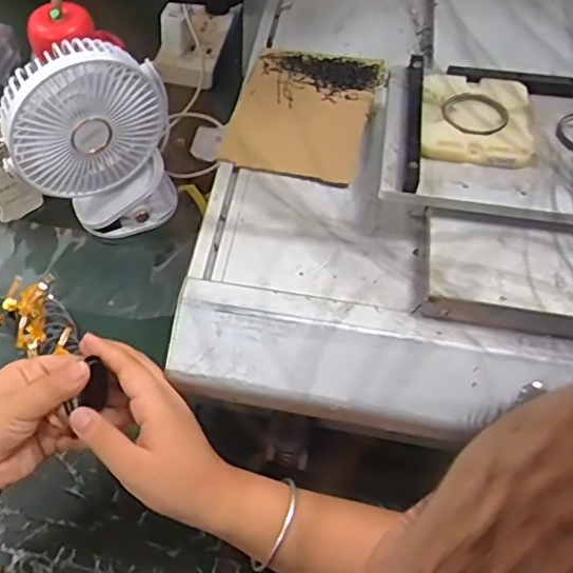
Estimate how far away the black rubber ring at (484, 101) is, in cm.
46.6
